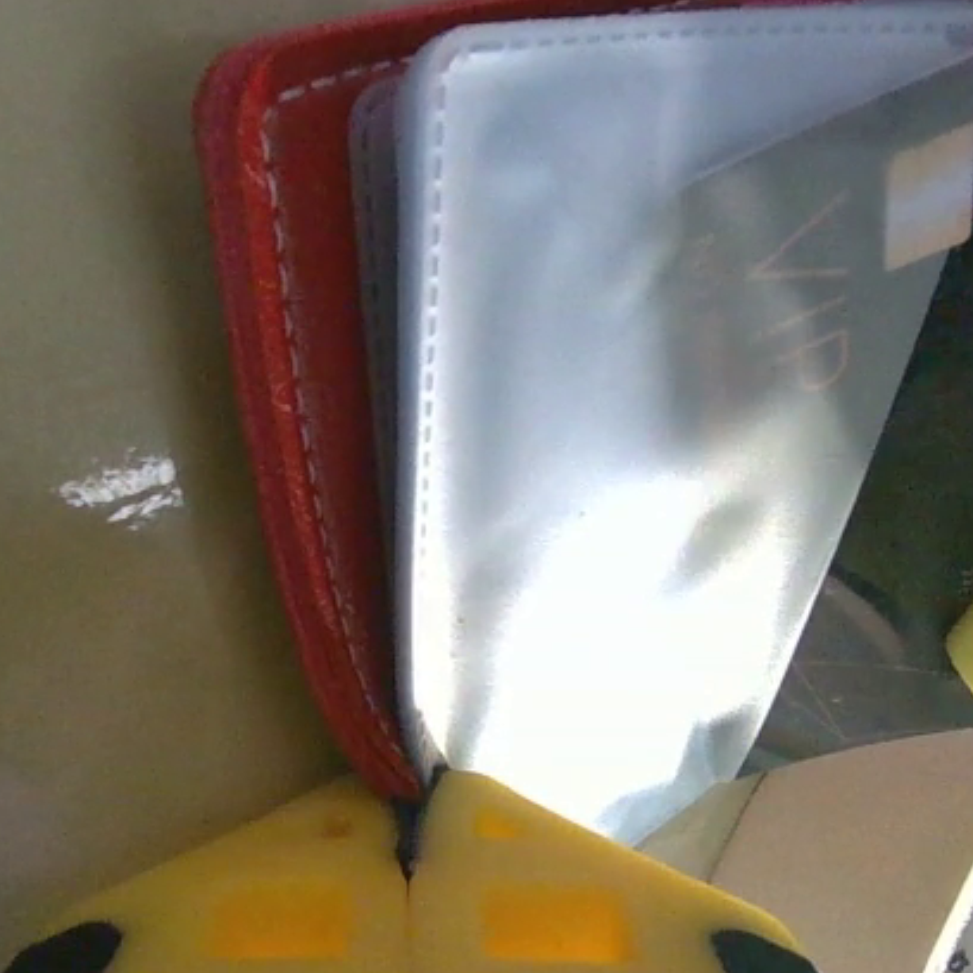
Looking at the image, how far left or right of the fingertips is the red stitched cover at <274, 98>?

About 0.9 cm to the left.

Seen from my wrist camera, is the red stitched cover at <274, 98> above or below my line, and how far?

Roughly 6.5 cm up.

